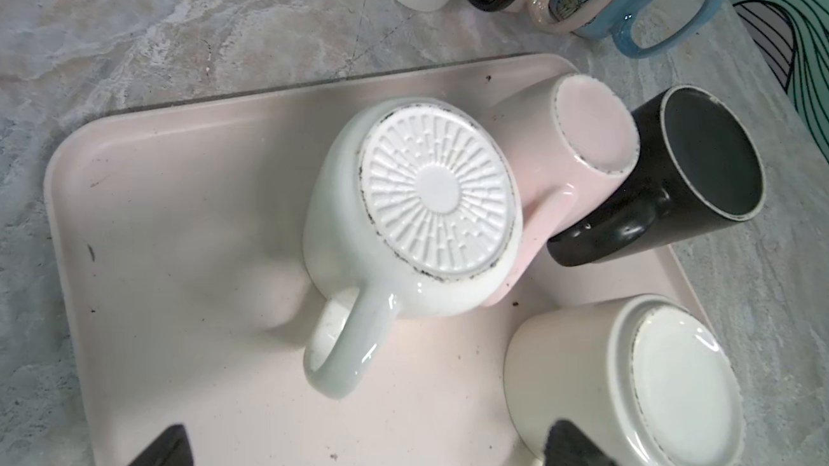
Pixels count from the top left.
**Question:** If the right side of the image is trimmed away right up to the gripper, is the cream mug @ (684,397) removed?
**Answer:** Yes.

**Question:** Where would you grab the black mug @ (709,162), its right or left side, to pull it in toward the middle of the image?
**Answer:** Left.

